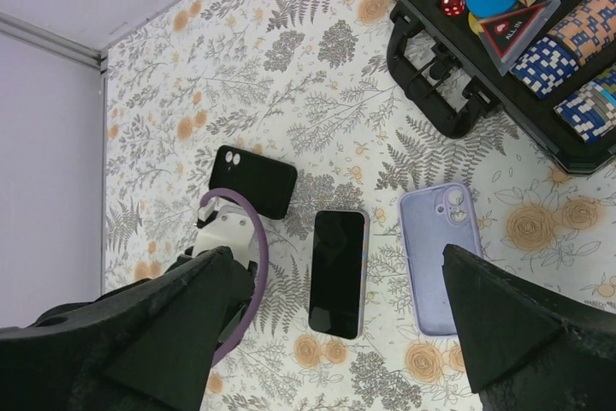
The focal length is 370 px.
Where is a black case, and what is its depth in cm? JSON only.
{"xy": [494, 92], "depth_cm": 31.8}
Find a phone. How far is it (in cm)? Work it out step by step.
Location: (341, 226)
Opposite edges: (334, 335), (343, 211)
Size in the image = √((343 − 334)² + (335 − 211)²) = 124 px
Actual size ≈ 14.4 cm
Distance = focal length × actual size / size in the image = 370 × 14.4 / 124 = 43.0 cm
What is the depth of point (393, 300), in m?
0.402
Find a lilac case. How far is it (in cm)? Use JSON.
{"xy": [437, 205], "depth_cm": 38.4}
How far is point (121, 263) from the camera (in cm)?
67.5
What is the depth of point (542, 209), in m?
0.337
